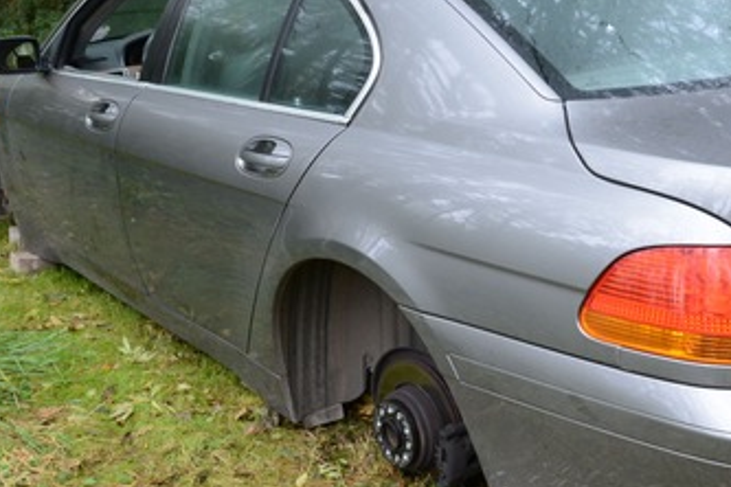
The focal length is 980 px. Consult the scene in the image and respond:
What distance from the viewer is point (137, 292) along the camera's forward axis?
3.57 m

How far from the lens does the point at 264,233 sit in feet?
8.76

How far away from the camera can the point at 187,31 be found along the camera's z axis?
10.5ft

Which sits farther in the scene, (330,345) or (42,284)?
(42,284)

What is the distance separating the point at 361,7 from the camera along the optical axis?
8.28 ft

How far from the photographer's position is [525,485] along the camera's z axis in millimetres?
2062

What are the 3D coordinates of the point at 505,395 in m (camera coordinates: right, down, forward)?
(0.29, 0.31, 2.00)

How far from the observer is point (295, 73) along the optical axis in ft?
8.91

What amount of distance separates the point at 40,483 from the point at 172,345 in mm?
1021

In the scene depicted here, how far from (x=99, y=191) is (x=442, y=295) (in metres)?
1.88

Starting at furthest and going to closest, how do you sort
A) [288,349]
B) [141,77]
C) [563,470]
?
[141,77]
[288,349]
[563,470]

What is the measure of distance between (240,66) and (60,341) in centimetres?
149

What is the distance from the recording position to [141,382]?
3.52 metres

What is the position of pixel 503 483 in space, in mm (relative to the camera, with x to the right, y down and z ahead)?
(301, 520, 2110)

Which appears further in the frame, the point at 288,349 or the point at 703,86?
the point at 288,349

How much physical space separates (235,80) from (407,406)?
3.63ft

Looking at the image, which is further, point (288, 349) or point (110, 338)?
point (110, 338)

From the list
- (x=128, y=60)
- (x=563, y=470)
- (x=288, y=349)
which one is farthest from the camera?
(x=128, y=60)

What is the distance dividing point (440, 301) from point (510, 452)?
1.16 feet

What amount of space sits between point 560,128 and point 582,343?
17.5 inches

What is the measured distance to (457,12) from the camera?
90.3 inches

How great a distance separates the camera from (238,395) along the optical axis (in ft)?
11.2

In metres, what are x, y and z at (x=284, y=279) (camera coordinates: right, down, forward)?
(-0.21, 0.10, 2.66)
